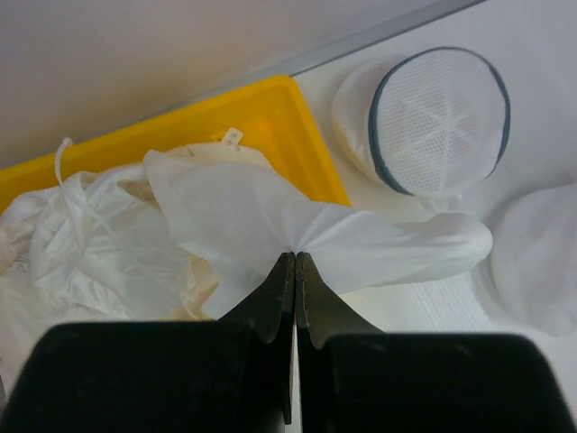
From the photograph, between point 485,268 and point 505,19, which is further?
point 505,19

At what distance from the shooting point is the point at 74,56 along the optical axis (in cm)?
28.8

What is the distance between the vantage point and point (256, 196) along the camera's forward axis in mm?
173

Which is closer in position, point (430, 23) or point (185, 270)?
point (185, 270)

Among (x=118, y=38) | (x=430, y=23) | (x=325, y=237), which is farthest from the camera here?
(x=430, y=23)

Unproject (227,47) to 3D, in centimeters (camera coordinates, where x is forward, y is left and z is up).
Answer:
(36.9, 6.9, 17.9)

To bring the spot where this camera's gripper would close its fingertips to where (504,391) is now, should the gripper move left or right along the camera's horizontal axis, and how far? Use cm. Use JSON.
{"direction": "right", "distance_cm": 1.7}

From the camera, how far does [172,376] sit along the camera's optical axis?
3.1 cm

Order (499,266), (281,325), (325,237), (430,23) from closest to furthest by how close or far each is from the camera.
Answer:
(281,325) < (325,237) < (499,266) < (430,23)

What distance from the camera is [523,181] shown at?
1.507 feet

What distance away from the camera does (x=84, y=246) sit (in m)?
0.332

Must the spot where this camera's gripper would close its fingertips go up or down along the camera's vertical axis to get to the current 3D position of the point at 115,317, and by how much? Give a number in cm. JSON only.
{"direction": "down", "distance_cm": 7.7}

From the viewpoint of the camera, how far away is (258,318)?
0.080 metres

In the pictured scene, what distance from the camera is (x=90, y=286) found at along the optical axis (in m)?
0.332

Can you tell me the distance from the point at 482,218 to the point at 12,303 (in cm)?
53.2

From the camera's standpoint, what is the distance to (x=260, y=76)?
449 millimetres

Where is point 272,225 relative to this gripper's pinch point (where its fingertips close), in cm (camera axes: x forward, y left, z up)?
(1.4, 1.0, 1.5)

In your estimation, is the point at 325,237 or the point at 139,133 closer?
the point at 325,237

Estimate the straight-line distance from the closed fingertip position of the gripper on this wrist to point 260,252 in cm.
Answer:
2.0

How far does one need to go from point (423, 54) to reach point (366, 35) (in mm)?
142

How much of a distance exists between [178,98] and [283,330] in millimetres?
402

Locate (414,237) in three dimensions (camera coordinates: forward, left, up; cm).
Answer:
(16.2, -5.6, -0.9)

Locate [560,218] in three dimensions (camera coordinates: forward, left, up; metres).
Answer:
(0.395, -0.303, -0.002)

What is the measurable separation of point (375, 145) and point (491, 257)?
0.202m

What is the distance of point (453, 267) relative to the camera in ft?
0.533

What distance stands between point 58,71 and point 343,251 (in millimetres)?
296

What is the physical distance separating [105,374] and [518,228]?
47.1 centimetres
